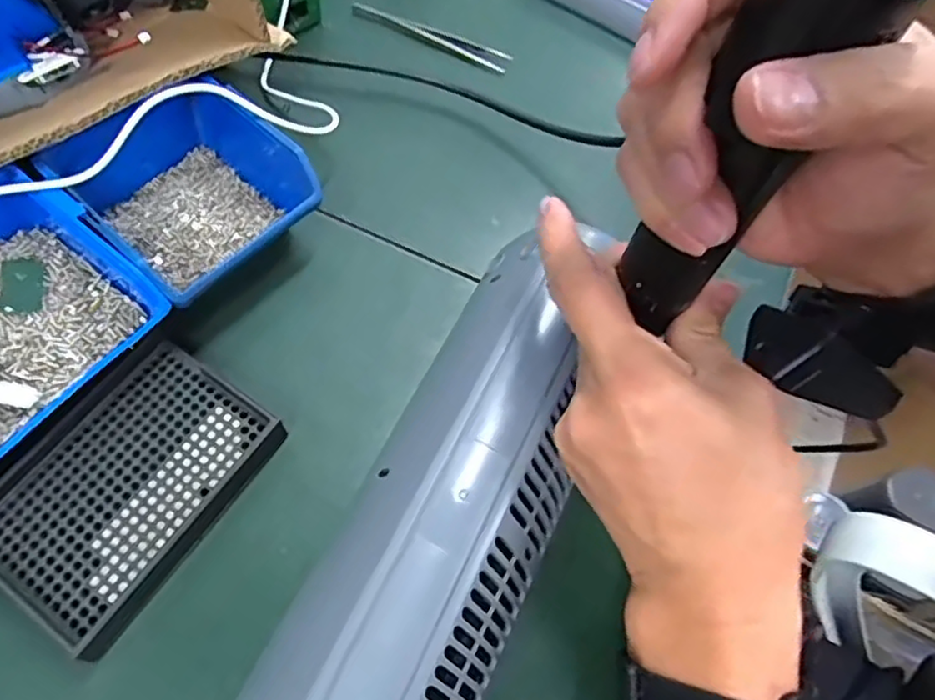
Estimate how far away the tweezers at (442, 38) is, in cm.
49.1
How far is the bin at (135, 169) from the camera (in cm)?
38.2
